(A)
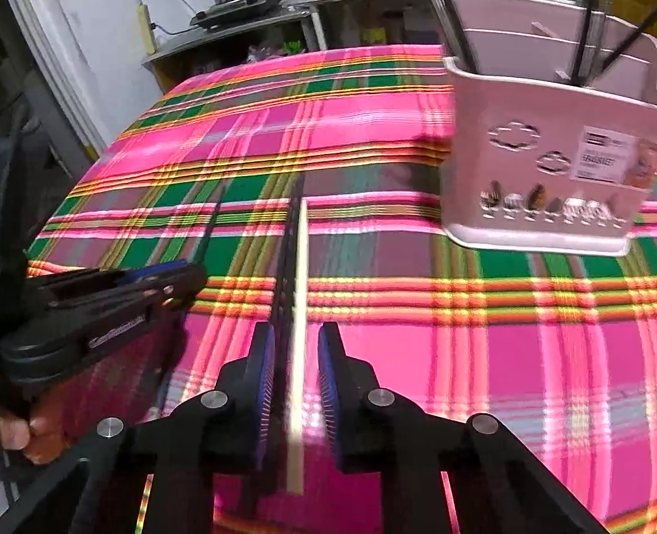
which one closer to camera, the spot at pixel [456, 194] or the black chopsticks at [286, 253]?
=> the spot at pixel [456, 194]
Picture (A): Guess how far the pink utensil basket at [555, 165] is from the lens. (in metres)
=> 0.148 metres
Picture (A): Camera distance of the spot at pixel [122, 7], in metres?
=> 0.869 metres
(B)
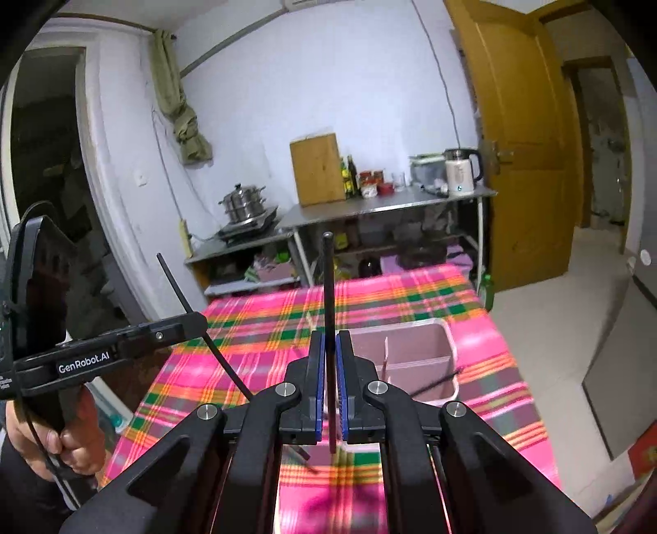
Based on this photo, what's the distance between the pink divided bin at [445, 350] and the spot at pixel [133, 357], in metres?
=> 0.291 metres
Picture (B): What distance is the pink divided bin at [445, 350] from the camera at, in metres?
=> 0.258 metres
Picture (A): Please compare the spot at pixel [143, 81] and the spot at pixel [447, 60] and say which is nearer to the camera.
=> the spot at pixel [447, 60]
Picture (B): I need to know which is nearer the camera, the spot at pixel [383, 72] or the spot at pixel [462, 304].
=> the spot at pixel [462, 304]
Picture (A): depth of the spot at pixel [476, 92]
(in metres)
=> 0.132 metres
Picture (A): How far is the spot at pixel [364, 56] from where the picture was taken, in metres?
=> 0.459 metres
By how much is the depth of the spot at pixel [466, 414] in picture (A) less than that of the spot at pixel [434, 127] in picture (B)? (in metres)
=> 1.189 metres
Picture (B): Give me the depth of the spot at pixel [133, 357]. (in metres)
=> 0.105 metres
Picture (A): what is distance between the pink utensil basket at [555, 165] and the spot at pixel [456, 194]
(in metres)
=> 0.066 metres
